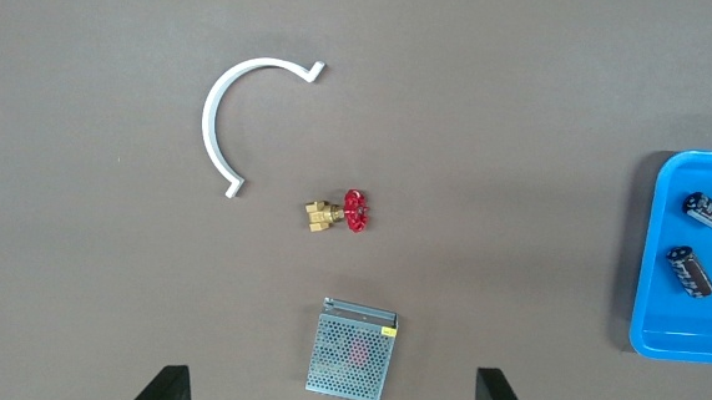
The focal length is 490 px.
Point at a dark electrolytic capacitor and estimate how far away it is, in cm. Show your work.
Pixel: (690, 272)
Edges: (676, 247), (703, 296)
Span in the image = √((703 - 676)² + (296 - 247)²) = 56 px
Actual span ≈ 6.8 cm
Distance = focal length × actual span / span in the image = 490 × 6.8 / 56 = 59.5 cm
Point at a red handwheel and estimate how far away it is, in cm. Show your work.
Pixel: (354, 207)
Edges: (356, 191), (356, 232)
Span in the image = 232 - 191 = 41 px
Actual span ≈ 4.9 cm
Distance = focal length × actual span / span in the image = 490 × 4.9 / 41 = 58.6 cm
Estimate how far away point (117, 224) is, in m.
0.631
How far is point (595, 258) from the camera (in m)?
0.614
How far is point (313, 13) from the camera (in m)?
0.569
